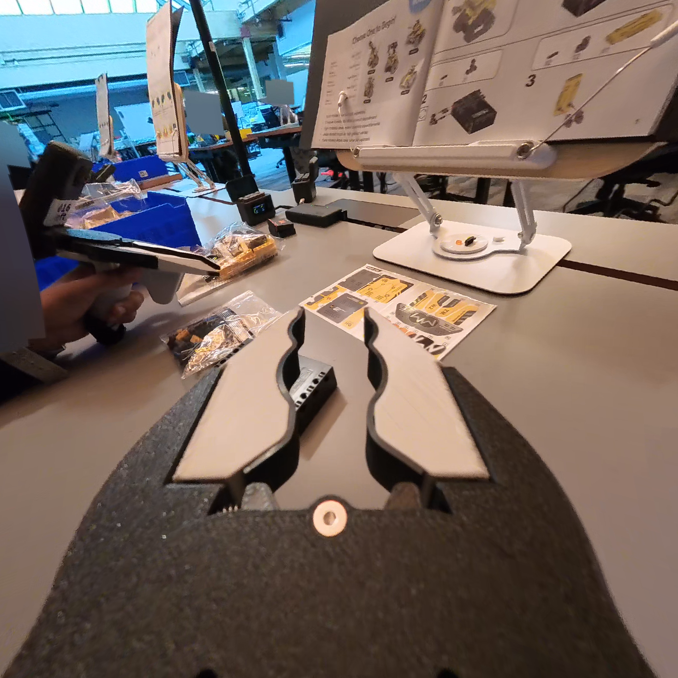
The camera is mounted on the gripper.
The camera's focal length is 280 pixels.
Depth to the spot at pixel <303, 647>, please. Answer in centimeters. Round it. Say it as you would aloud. four centimetres
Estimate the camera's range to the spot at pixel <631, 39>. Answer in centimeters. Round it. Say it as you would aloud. eighteen centimetres
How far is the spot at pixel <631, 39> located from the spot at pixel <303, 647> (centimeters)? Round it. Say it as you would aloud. thirty-three centimetres
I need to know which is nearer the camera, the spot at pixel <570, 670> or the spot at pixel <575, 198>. the spot at pixel <570, 670>
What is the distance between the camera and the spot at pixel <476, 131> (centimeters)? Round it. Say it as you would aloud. twenty-five centimetres
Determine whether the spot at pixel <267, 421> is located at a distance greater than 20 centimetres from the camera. no
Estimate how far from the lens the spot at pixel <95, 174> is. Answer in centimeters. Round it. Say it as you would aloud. one hundred four centimetres
